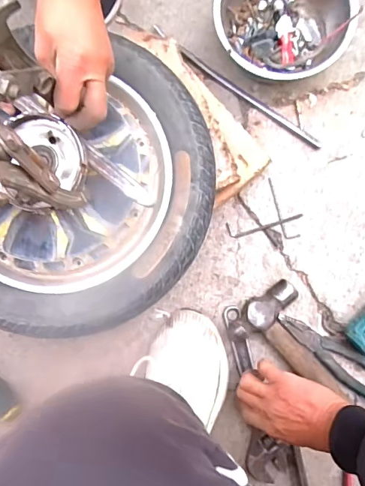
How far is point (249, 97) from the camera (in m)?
0.61
